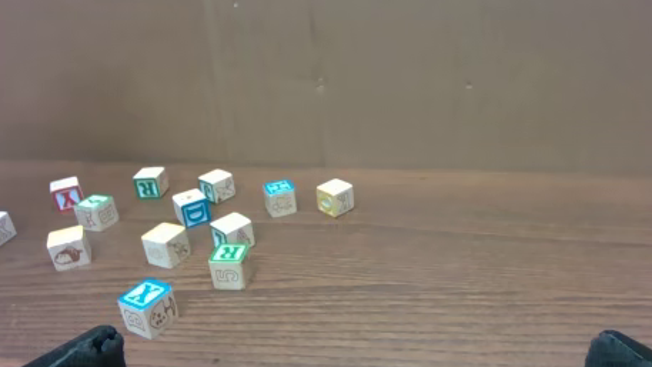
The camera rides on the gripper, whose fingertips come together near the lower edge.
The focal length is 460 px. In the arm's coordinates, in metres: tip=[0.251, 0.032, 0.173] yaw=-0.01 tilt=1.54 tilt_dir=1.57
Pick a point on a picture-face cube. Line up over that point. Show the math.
Picture-face cube: at (230, 272)
Going straight down, the gripper lands: below the picture
Error right in the picture ≈ -0.130 m
Error up in the picture ≈ 0.258 m
Picture right, in the arm's axes = (cos(yaw), sin(yaw)) = (cos(-0.01), sin(-0.01)) = (1.000, -0.010)
Picture up, in the arm's axes = (-sin(yaw), cos(yaw)) = (0.010, 1.000)
Move = error right × picture right + error up × picture up = -0.130 × (1.000, -0.010) + 0.258 × (0.010, 1.000) = (-0.127, 0.259) m
Target = tip + move = (0.251, 0.032) + (-0.127, 0.259) = (0.124, 0.291) m
Length of the move = √((-0.127)² + 0.259²) = 0.288 m
Lined up already (within 0.02 m)? 0.288 ≥ 0.02, so no
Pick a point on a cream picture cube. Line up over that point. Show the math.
Cream picture cube: at (166, 243)
Going straight down, the gripper lands: below the picture
Error right in the picture ≈ -0.199 m
Error up in the picture ≈ 0.292 m
Picture right, in the arm's axes = (cos(yaw), sin(yaw)) = (cos(-0.01), sin(-0.01)) = (1.000, -0.010)
Picture up, in the arm's axes = (-sin(yaw), cos(yaw)) = (0.010, 1.000)
Move = error right × picture right + error up × picture up = -0.199 × (1.000, -0.010) + 0.292 × (0.010, 1.000) = (-0.196, 0.294) m
Target = tip + move = (0.251, 0.032) + (-0.196, 0.294) = (0.055, 0.326) m
Length of the move = √((-0.196)² + 0.294²) = 0.353 m
Lined up already (within 0.02 m)? 0.353 ≥ 0.02, so no
